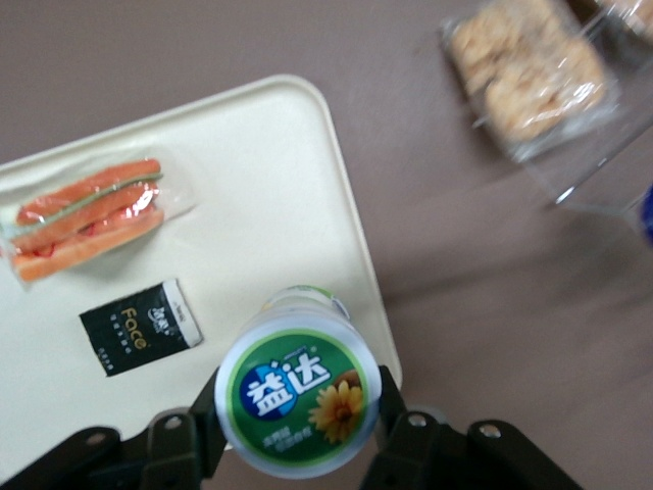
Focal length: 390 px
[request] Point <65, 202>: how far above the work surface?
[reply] 7.7 cm
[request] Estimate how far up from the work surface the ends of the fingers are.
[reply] 15.3 cm
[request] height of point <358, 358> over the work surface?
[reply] 17.9 cm
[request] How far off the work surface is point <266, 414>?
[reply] 18.4 cm
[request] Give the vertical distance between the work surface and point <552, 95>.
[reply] 5.7 cm
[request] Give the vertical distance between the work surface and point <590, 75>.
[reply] 5.7 cm
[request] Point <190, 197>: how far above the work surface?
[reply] 0.0 cm
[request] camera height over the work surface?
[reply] 30.0 cm
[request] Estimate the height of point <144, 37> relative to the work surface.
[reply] 0.0 cm
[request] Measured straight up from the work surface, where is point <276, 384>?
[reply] 18.3 cm
